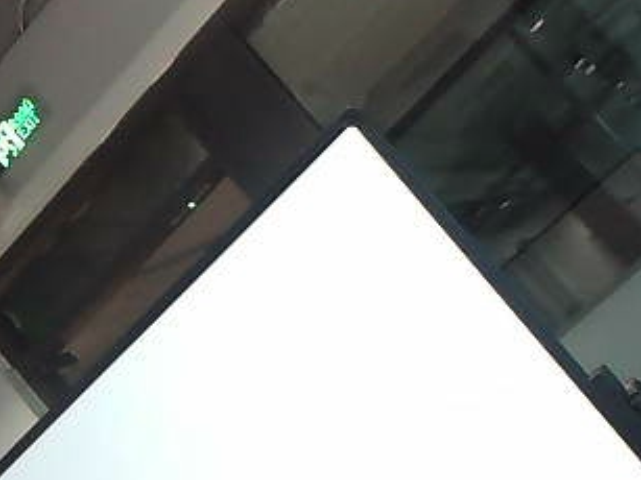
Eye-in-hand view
Input: What is the distance between the camera and the point at (184, 142)?
Output: 3.23 metres
Input: Please determine how far apart the white panel at (320, 468) and the point at (184, 142) are.
Output: 2.23 metres
Input: Distance of the white panel at (320, 468) from camera < 0.64 metres?
Output: no
Input: What distance separates the point at (15, 478) from the camera?
Output: 1.33 metres
